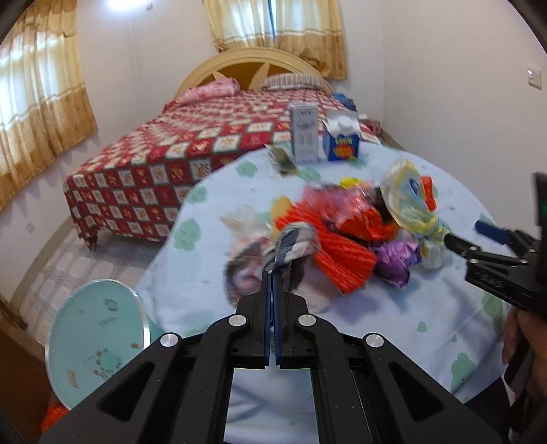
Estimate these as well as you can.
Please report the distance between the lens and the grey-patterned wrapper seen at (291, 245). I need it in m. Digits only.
0.122

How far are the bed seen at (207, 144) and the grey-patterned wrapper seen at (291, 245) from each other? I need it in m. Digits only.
0.660

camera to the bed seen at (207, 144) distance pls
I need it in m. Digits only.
0.675

